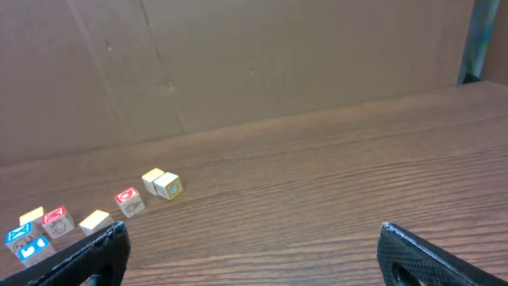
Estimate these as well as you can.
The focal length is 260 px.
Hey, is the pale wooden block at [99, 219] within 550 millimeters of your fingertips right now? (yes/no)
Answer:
Yes
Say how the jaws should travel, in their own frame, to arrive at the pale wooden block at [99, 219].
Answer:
Left by 212 millimeters, down by 174 millimeters, forward by 204 millimeters
